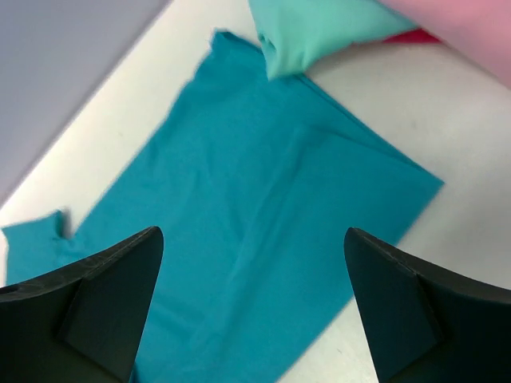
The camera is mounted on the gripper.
Which direction should the gripper move sideways to give the pink cloth at pixel x=474, y=27 a wide berth?
left

The pink cloth at pixel x=474, y=27 stays where it is. Does the teal cloth at pixel x=258, y=171 need to be moved left or right to reach it?
right

Compared with the teal cloth at pixel x=258, y=171, is the pink cloth at pixel x=474, y=27 down or up in the picture?
up

